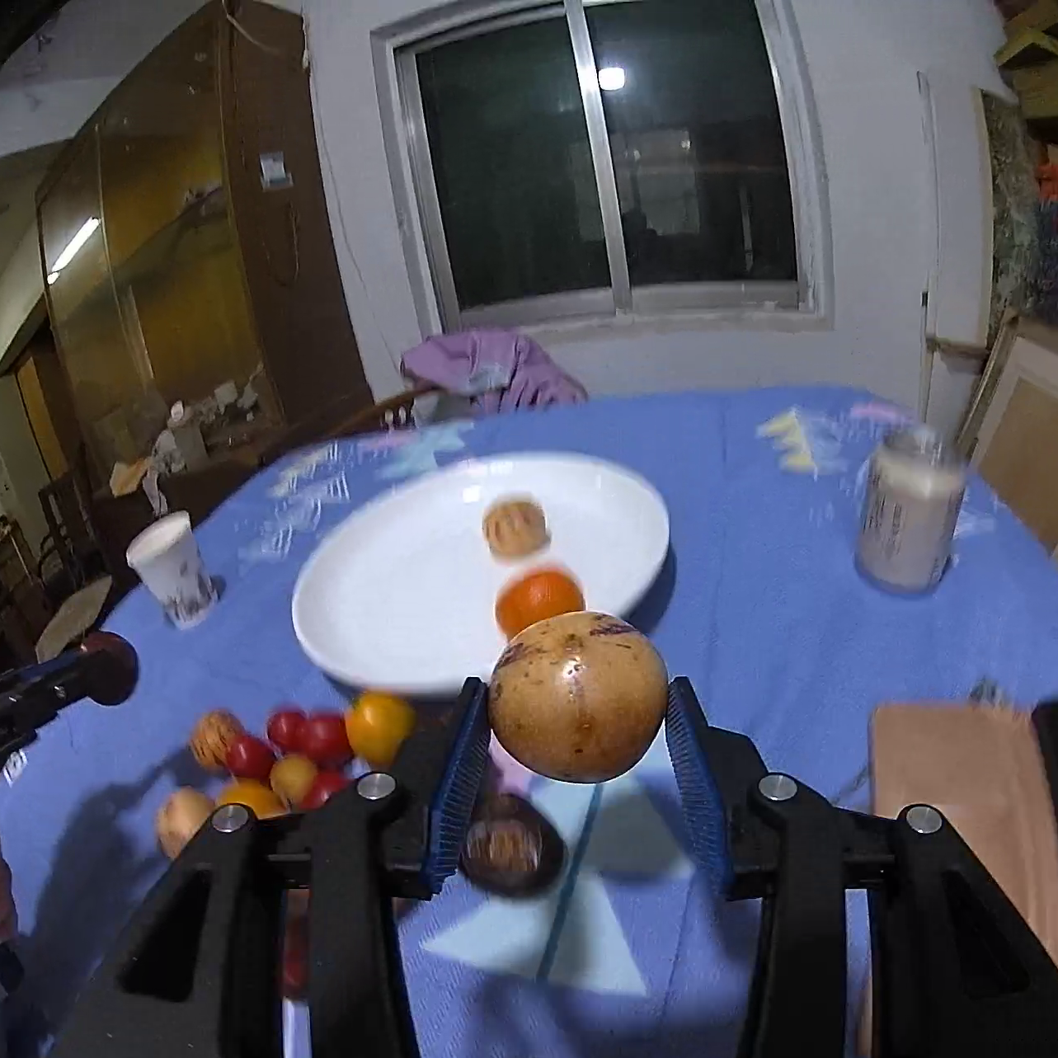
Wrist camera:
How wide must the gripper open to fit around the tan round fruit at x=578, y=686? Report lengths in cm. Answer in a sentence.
From the image, the width of the tan round fruit at x=578, y=686 is estimated at 4.0 centimetres.
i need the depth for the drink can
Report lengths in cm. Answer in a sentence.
In this image, the depth of the drink can is roughly 23.4 centimetres.
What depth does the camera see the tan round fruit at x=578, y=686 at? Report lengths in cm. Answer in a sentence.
In camera coordinates, the tan round fruit at x=578, y=686 has a depth of 10.5 centimetres.
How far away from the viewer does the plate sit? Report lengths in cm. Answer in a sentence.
Along the camera's viewing axis, the plate is 33.7 centimetres out.
